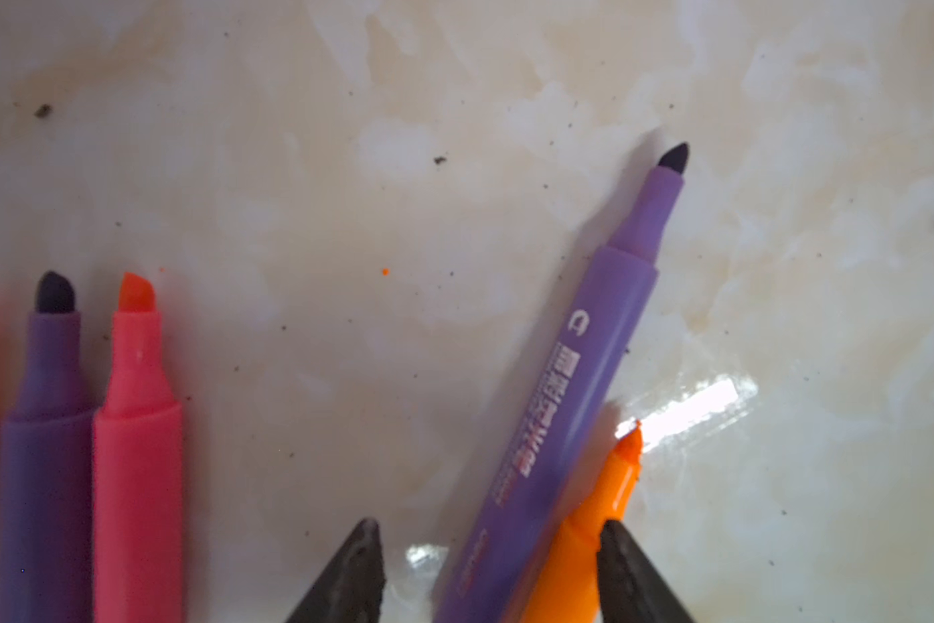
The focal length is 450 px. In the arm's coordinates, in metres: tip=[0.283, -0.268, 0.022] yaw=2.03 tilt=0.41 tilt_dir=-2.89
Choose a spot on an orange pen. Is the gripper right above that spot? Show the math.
Orange pen: at (578, 577)
Where the gripper would land: (479, 527)
Gap right in the image ~ 0.022 m
Gap up in the image ~ -0.011 m
Image right, in the arm's axes = (cos(yaw), sin(yaw)) = (cos(2.03), sin(2.03)) = (-0.443, 0.896)
Image up, in the arm's axes = (-sin(yaw), cos(yaw)) = (-0.896, -0.443)
Move = gap right * image right + gap up * image up = 0.022 * (-0.443, 0.896) + (-0.011) * (-0.896, -0.443) = (0.000, 0.025) m
Target = tip + move = (0.283, -0.268) + (0.000, 0.025) = (0.283, -0.243) m
Length of the move = sqrt(0.000**2 + 0.025**2) = 0.025 m
Lined up (within 0.02 m)? 0.025 >= 0.02, so no
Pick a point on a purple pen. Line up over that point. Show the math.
Purple pen: at (564, 430)
Where the gripper would land: (479, 527)
Gap right in the image ~ 0.017 m
Gap up in the image ~ 0.022 m
Image right, in the arm's axes = (cos(yaw), sin(yaw)) = (cos(2.03), sin(2.03)) = (-0.443, 0.896)
Image up, in the arm's axes = (-sin(yaw), cos(yaw)) = (-0.896, -0.443)
Move = gap right * image right + gap up * image up = 0.017 * (-0.443, 0.896) + 0.022 * (-0.896, -0.443) = (-0.027, 0.005) m
Target = tip + move = (0.283, -0.268) + (-0.027, 0.005) = (0.256, -0.263) m
Length of the move = sqrt((-0.027)**2 + 0.005**2) = 0.027 m
Lined up to begin with (within 0.02 m)? 0.027 >= 0.02, so no
